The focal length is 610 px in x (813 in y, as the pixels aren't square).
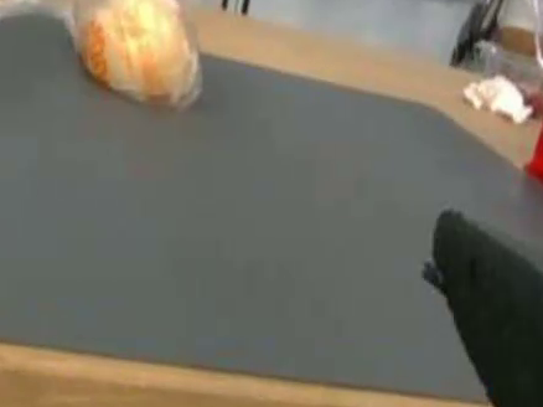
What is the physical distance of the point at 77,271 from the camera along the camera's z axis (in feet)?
0.767

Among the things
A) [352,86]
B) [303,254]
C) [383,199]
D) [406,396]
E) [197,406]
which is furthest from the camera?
[352,86]

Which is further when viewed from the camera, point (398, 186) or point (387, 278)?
point (398, 186)

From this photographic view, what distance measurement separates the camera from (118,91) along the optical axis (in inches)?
16.57

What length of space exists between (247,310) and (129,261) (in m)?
0.052

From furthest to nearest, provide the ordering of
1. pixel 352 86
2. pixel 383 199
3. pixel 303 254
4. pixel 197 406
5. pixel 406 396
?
pixel 352 86 → pixel 383 199 → pixel 303 254 → pixel 406 396 → pixel 197 406

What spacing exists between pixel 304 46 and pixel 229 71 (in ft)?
0.775

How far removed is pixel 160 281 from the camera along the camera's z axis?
0.248m

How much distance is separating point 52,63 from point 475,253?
0.378m

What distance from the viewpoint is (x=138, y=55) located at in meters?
0.393

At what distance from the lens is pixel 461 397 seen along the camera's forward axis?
25.5 centimetres

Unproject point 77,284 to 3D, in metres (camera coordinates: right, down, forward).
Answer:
(-0.075, 0.024, 0.226)

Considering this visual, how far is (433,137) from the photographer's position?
1.874 ft

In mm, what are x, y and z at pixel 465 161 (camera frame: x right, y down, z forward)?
(156, -25, 539)

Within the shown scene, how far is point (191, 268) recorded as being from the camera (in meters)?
0.265

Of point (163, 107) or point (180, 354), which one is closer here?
point (180, 354)

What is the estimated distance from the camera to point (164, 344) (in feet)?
0.706

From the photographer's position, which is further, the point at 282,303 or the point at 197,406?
the point at 282,303

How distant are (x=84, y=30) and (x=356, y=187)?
0.646ft

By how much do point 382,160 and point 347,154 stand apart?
0.097 ft

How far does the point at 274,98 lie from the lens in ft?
1.736

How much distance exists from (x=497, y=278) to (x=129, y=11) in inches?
12.76

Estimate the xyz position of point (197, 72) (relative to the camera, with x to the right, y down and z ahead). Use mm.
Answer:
(-53, -70, 430)
